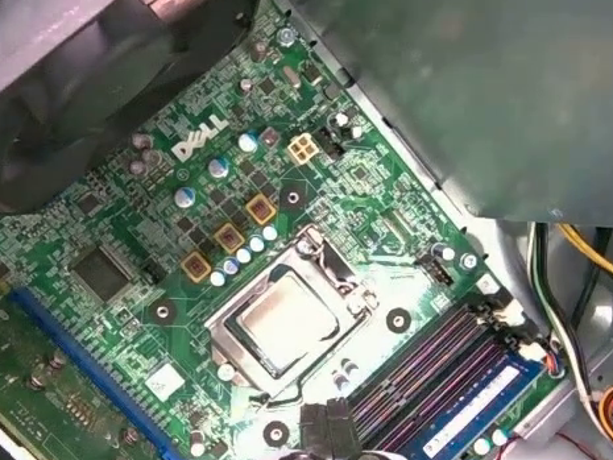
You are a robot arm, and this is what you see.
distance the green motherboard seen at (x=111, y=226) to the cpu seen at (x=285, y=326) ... 0.086 m
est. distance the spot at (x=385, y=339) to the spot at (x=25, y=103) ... 0.182 m
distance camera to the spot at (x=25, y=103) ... 0.113 m
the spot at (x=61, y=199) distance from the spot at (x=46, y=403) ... 0.085 m
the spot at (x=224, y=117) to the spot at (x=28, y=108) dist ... 0.116 m
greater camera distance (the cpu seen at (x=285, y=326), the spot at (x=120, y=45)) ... The cpu seen at (x=285, y=326)
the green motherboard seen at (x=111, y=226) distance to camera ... 0.220 m
